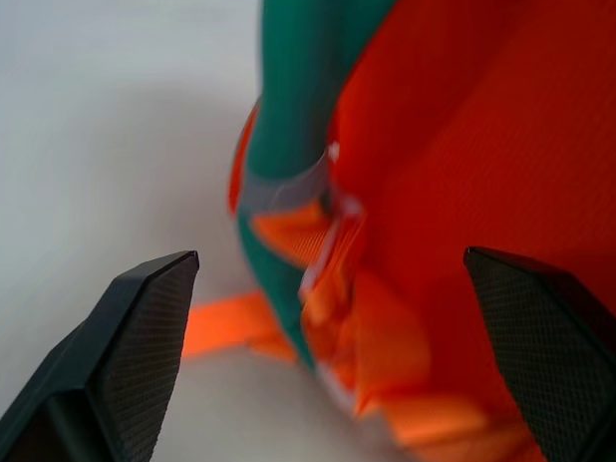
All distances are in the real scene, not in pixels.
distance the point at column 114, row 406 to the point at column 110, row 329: 1.2 centimeters.
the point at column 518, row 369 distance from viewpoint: 8.3 centimeters.
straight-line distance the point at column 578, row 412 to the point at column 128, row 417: 7.6 centimeters.
